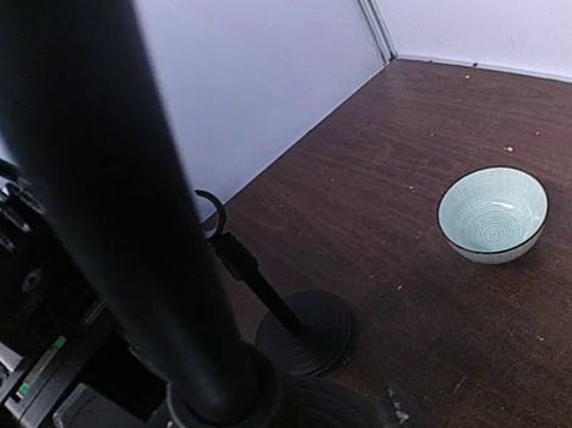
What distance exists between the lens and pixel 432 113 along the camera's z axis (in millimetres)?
614

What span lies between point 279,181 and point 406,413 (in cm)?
60.7

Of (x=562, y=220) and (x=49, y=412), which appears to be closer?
(x=49, y=412)

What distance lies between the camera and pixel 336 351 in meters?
0.395

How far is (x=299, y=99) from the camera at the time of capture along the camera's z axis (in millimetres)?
779

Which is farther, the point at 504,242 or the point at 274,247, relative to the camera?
the point at 274,247

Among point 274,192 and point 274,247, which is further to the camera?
point 274,192

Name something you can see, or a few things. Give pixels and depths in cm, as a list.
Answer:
- ringed pale bowl (492, 213): 40.2 cm

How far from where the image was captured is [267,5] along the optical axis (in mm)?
680

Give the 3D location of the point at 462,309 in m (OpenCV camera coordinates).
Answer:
(0.170, 0.095, 0.373)

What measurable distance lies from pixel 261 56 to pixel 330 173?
25.9cm

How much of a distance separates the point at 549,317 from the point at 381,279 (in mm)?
186

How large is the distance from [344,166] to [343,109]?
173 millimetres

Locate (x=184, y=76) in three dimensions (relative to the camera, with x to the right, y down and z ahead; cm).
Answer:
(-16.9, -22.7, 64.9)

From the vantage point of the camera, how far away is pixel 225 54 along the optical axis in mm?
672

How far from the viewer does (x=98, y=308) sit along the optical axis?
0.478ft

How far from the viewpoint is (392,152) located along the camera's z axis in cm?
59.4

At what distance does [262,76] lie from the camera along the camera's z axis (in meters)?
0.723
